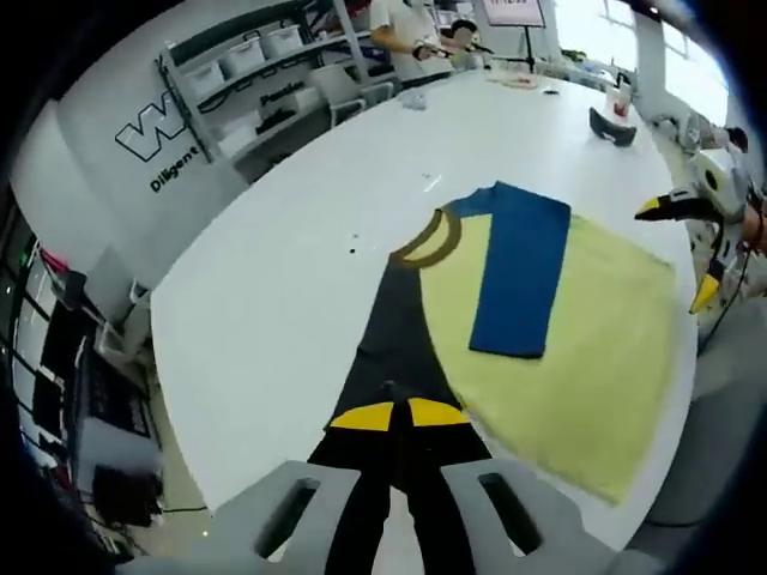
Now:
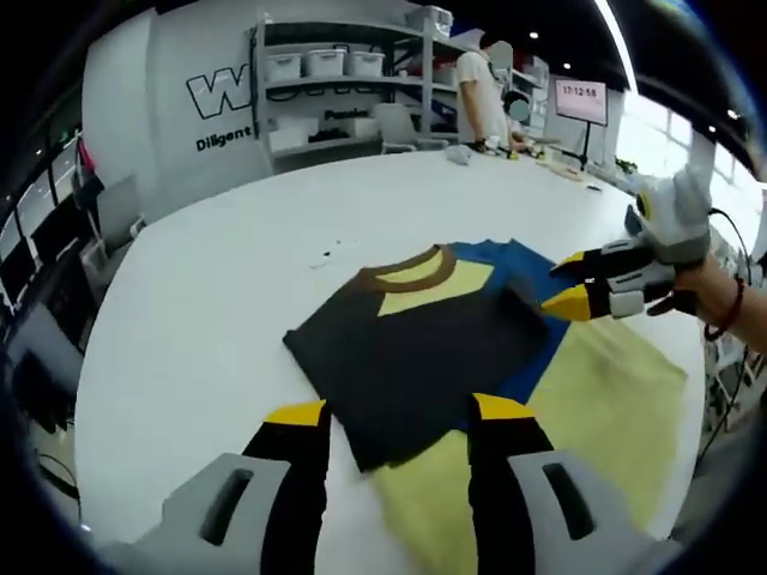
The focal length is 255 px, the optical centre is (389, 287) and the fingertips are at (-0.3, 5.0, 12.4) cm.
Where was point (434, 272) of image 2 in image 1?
[447, 236]
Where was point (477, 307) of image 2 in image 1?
[493, 256]
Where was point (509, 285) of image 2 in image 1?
[511, 228]
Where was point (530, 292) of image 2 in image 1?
[530, 228]
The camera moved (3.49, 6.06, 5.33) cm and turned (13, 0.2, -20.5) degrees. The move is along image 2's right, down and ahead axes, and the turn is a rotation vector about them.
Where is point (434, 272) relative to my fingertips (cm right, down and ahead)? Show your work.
Same point in image 1: (447, 236)
Lens distortion: small
Corrected for the turn = (447, 236) rotated by (-13, -0.2, 20.5) degrees = (449, 316)
Parallax in y = 316 - 272 = 44 px
Pixels from centre = 316 - 287 = 29 px
Depth = (focal length * move down - pixels from centre * move ahead) / parallax = (255 * 6.06 - 29 * 5.33) / 44 = (1545.3 - 154.57) / 44 = 1390.73 / 44 = 31.6 cm
Right of the camera = (x - centre x) * depth / focal length = (434 - 389) * 31.6 / 255 = 5.6 cm
Down from the camera = (y - centre y) * depth / focal length = (272 - 287) * 31.6 / 255 = -1.9 cm
Offset = (right, down, depth) - fingertips = (5.6, -1.9, 31.6) - (-0.3, 5.0, 12.4) = (5.9, -6.9, 19.2) cm
Between the fingers? no
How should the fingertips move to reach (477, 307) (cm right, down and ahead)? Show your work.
Same point in image 1: (493, 256)
Lens distortion: small
Corrected for the turn = (493, 256) rotated by (-13, -0.2, 20.5) degrees = (487, 352)
Parallax in y = 352 - 307 = 45 px
Pixels from centre = 352 - 287 = 65 px
Depth = (focal length * move down - pixels from centre * move ahead) / parallax = (255 * 6.06 - 65 * 5.33) / 45 = (1545.3 - 346.45) / 45 = 1198.85 / 45 = 26.6 cm
Right of the camera ~ 9.7 cm
Down from the camera ~ 2.2 cm
Offset = (right, down, depth) - fingertips = (9.7, 2.2, 26.6) - (-0.3, 5.0, 12.4) = (10.0, -2.8, 14.2) cm
Between the fingers? no
